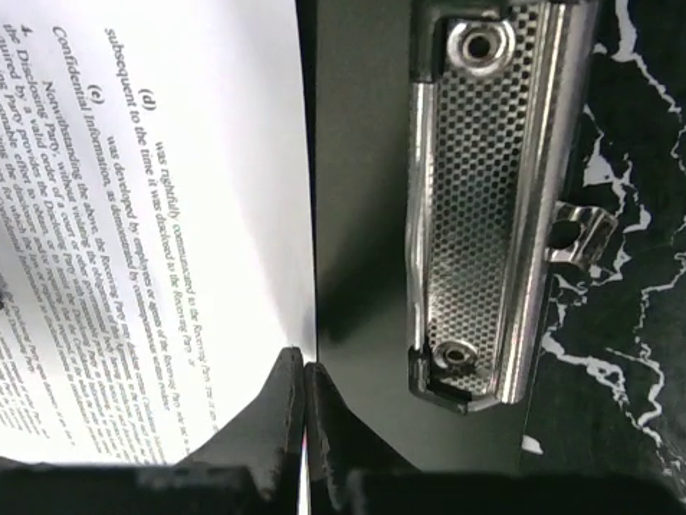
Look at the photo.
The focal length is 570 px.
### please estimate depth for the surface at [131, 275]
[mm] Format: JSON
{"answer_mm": 156}

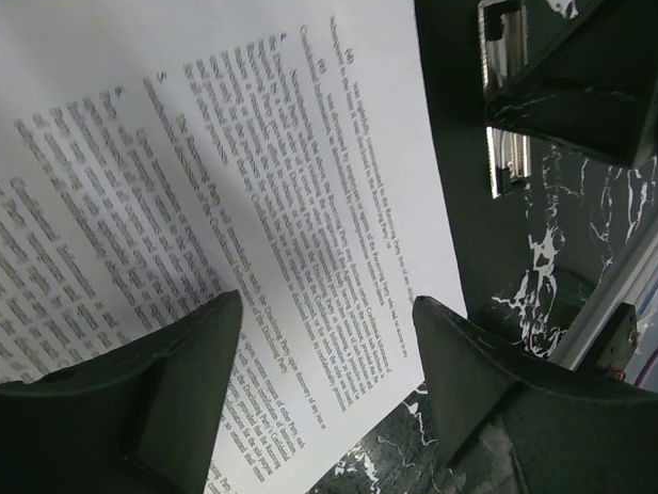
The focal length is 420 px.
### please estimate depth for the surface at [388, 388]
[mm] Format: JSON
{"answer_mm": 217}

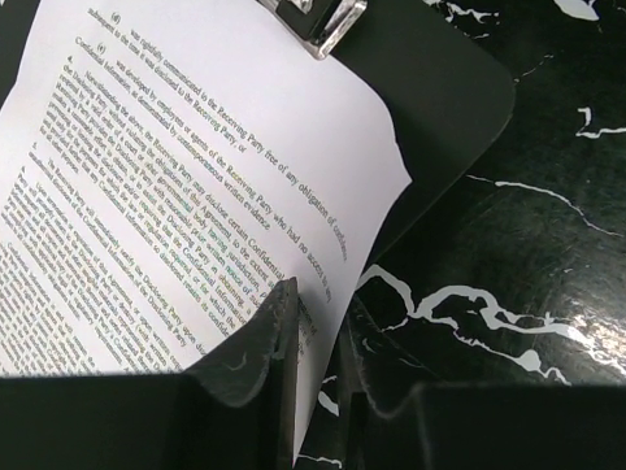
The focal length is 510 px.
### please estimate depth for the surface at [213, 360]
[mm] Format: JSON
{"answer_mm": 91}

